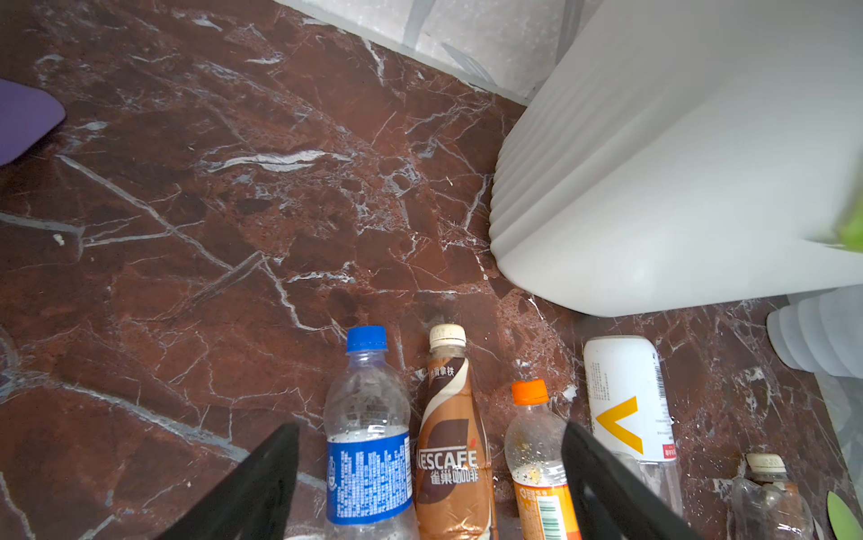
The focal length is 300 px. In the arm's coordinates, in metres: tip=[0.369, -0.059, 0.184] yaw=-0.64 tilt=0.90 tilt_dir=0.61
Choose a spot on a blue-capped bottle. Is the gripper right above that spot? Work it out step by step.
Blue-capped bottle: pixel (366, 409)
Where the gripper would land: (361, 420)
Gap right in the picture ~ 0.004 m
Gap up in the picture ~ 0.005 m
Picture right, in the arm's axes = (cos(yaw), sin(yaw)) = (cos(-0.64), sin(-0.64)) = (0.802, -0.597)
Picture up, in the arm's axes = (-sin(yaw), cos(yaw)) = (0.597, 0.802)
Move = gap right * picture right + gap up * picture up = 0.004 * (0.802, -0.597) + 0.005 * (0.597, 0.802) = (0.006, 0.002) m
New position = tip + move = (0.369, -0.059) + (0.006, 0.002) = (0.375, -0.057) m
Distance to move = sqrt(0.006**2 + 0.002**2) = 0.006 m
Lined up (within 0.02 m)? 0.006 < 0.02, so yes
